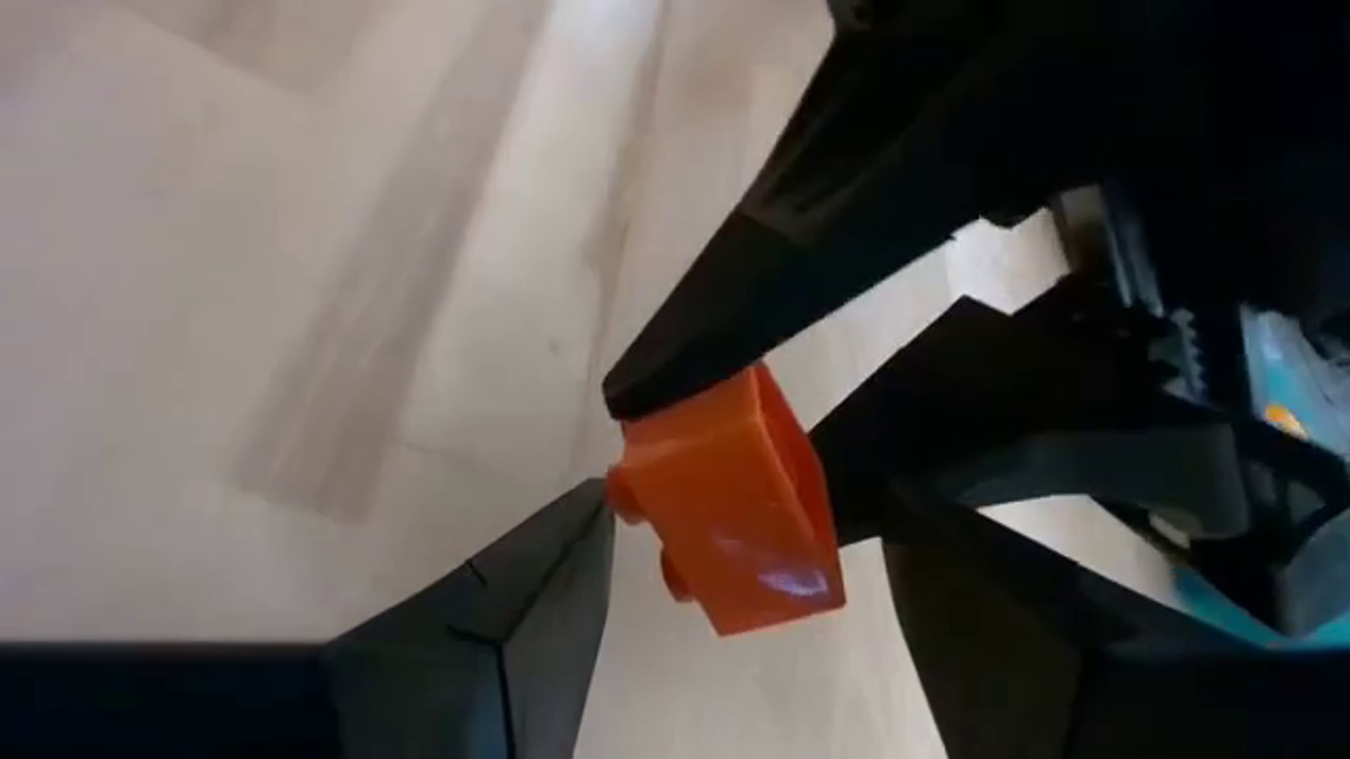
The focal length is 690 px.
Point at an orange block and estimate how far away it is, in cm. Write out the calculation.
Position in the image: (720, 477)
Edge pixels: (680, 404), (778, 623)
Span in pixels = sqrt((778 - 680)^2 + (623 - 404)^2) = 240 px
Real span: about 3.4 cm
Distance = focal length * real span / span in pixels = 690 * 3.4 / 240 = 9.8 cm
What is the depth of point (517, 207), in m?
0.20
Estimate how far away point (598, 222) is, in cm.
22.3
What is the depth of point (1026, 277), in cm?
42.9
